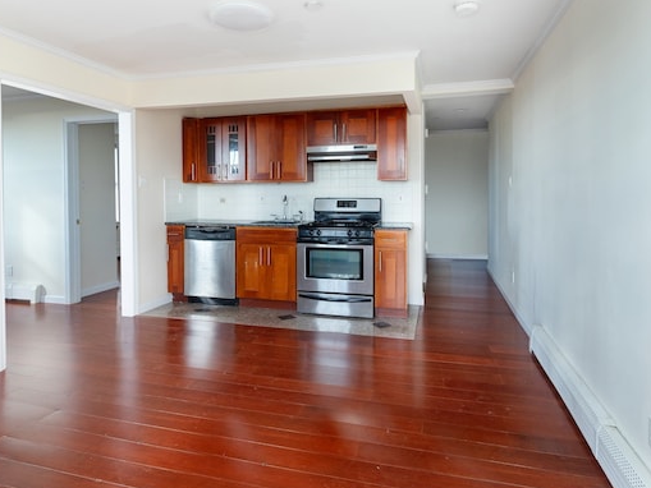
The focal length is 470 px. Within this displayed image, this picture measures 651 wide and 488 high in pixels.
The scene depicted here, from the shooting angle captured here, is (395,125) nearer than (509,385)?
No

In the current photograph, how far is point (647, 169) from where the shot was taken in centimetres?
190

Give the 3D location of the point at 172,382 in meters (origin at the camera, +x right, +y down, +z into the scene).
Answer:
(-1.00, 0.90, 3.04)

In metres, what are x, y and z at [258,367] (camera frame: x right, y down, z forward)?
(-0.47, 0.88, 3.35)

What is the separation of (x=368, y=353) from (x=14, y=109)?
5000 mm

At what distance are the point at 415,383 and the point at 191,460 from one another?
153 cm

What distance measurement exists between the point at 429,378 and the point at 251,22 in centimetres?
267

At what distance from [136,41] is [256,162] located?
6.64ft

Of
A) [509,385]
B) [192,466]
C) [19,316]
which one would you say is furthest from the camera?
[19,316]

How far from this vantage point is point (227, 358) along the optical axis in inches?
139

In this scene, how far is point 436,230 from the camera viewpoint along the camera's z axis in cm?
947

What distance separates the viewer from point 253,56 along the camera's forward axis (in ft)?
13.1

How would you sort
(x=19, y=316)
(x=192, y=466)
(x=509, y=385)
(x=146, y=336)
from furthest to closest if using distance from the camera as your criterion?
(x=19, y=316) → (x=146, y=336) → (x=509, y=385) → (x=192, y=466)

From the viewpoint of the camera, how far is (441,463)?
214 centimetres

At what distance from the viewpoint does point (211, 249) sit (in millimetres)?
5252

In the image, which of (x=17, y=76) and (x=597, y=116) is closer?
(x=597, y=116)

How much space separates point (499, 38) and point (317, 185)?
8.42ft

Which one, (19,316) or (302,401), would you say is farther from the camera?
(19,316)

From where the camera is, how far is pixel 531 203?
4.11 m

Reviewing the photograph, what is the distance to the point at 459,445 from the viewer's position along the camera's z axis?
90.7 inches

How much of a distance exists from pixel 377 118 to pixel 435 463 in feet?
12.1

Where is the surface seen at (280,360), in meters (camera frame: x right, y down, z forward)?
(-0.33, 0.87, 3.49)

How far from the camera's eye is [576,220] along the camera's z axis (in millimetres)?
2819
